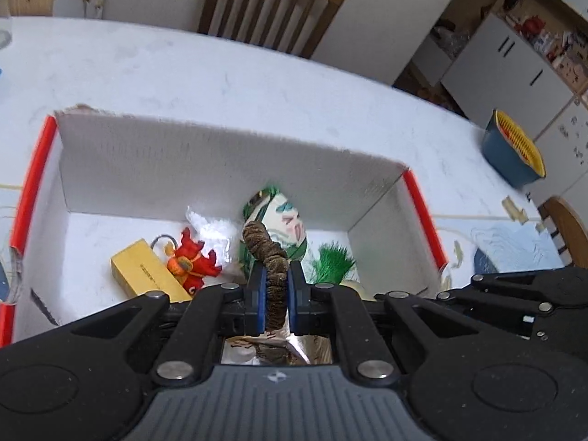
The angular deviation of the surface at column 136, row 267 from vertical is 88°.
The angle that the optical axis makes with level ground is 49°.
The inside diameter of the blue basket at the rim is 6.5 in.
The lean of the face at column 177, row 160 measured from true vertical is 5°.
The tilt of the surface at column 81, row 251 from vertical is 89°.
